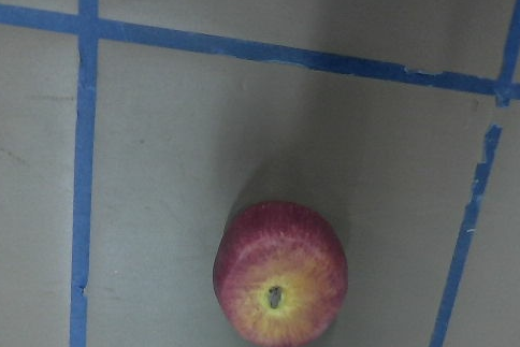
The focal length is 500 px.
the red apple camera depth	25.0 centimeters
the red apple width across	7.1 centimeters
